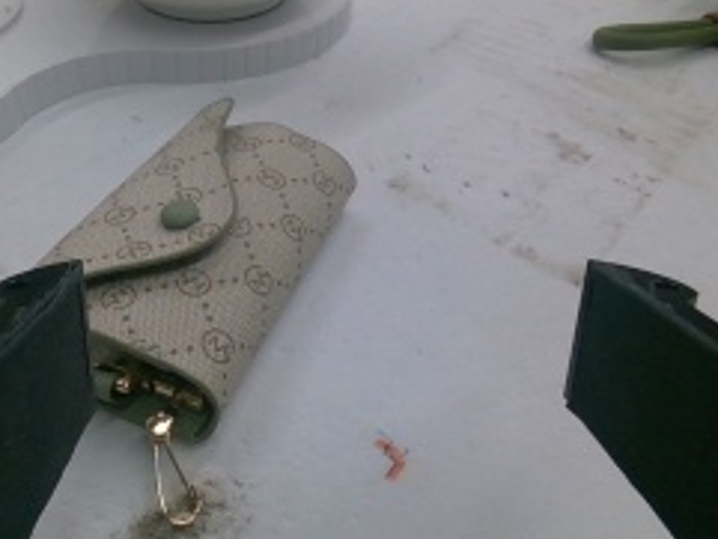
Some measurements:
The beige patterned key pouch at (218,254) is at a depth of 167 mm.
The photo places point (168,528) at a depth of 139 mm.
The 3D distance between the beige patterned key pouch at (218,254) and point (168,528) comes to 68 mm.
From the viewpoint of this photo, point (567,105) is 296 mm away.
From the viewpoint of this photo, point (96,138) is 242 mm away.
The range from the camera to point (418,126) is 272 mm.
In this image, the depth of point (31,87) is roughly 245 mm.
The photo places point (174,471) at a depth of 148 mm.
